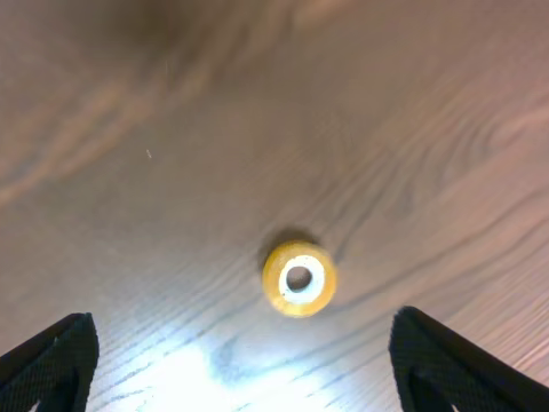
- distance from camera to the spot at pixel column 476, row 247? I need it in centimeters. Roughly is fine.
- 34 cm
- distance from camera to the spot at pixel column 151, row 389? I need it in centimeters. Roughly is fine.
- 28 cm
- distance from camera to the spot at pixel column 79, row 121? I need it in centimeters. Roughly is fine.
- 27 cm
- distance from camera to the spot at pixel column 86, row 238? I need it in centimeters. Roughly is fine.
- 27 cm
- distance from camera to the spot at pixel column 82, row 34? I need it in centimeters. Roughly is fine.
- 27 cm
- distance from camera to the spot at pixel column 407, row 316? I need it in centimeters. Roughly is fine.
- 9 cm
